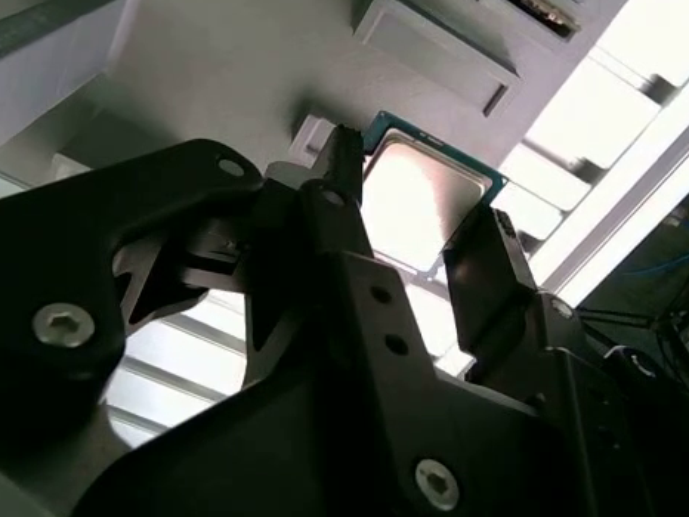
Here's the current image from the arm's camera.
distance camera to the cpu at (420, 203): 0.147 m
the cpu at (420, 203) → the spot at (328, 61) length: 0.083 m
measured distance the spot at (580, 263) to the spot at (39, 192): 0.228 m
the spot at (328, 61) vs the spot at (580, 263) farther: the spot at (580, 263)
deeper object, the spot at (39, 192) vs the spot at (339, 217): the spot at (339, 217)
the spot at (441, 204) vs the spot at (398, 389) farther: the spot at (441, 204)
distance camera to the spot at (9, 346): 0.063 m
